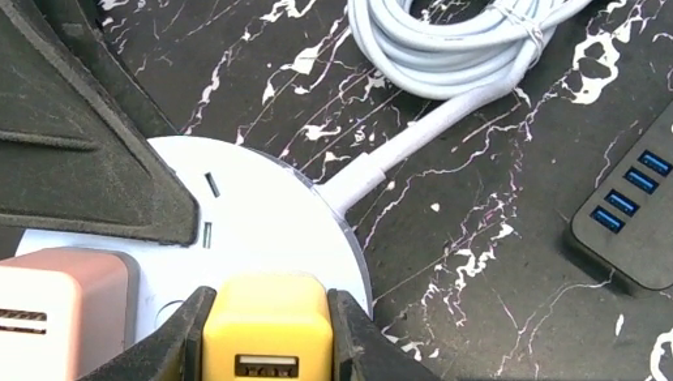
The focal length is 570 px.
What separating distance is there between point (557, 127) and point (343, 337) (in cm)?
23.5

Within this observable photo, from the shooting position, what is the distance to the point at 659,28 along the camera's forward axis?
31.0 cm

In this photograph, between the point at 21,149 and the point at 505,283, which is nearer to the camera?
the point at 21,149

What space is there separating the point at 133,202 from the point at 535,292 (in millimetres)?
203

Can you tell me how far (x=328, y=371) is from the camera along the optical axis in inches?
4.28

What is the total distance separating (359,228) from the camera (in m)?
0.307

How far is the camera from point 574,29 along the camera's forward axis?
0.320 metres

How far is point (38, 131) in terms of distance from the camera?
14.8 centimetres

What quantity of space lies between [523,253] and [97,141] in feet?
0.696

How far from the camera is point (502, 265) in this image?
11.23 inches

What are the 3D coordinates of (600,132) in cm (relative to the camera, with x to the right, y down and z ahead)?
(13.4, -2.9, 29.8)

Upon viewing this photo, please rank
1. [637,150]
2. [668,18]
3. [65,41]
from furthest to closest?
[668,18] > [637,150] > [65,41]

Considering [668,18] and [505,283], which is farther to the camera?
[668,18]

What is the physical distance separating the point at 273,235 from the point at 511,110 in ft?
0.648

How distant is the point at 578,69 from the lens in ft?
1.022

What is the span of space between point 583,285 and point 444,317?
0.222 feet

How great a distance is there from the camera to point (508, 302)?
10.98 inches

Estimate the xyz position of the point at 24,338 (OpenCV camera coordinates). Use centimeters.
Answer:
(-6.8, 3.2, 11.6)

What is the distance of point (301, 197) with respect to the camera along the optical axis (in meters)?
0.158

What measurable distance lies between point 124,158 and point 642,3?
28.9cm

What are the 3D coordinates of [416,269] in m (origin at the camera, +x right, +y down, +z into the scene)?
(0.041, 0.041, 0.294)

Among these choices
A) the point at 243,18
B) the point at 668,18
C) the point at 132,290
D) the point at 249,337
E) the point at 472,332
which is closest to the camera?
the point at 249,337

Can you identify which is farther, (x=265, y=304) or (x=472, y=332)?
(x=472, y=332)
